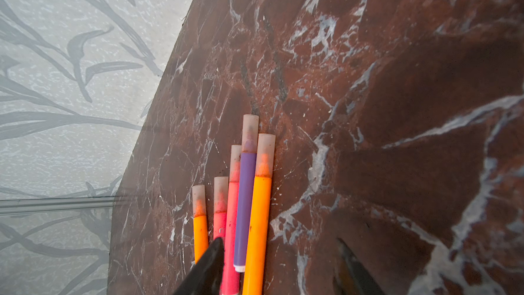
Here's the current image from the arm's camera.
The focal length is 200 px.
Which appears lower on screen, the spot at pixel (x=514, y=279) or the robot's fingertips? In the photo, the spot at pixel (x=514, y=279) appears lower than the robot's fingertips.
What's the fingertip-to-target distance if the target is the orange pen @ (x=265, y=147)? The distance from the fingertips to the orange pen @ (x=265, y=147) is 9.1cm.
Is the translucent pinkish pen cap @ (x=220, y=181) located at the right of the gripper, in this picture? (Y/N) N.
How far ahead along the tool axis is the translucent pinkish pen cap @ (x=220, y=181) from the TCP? Depth-wise, along the approach, the translucent pinkish pen cap @ (x=220, y=181) lies in front of the fingers by 11.4cm.
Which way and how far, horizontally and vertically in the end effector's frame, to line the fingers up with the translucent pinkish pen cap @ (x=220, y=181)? To center the translucent pinkish pen cap @ (x=220, y=181) on the tool axis, the gripper moves 5.8cm to the left and 5.6cm down.
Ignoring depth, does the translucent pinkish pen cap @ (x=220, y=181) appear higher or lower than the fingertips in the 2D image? The translucent pinkish pen cap @ (x=220, y=181) is higher in the 2D image.
